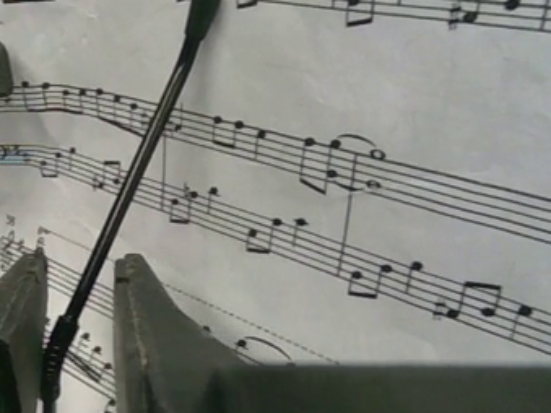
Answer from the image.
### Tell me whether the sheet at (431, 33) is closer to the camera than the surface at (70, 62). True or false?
true

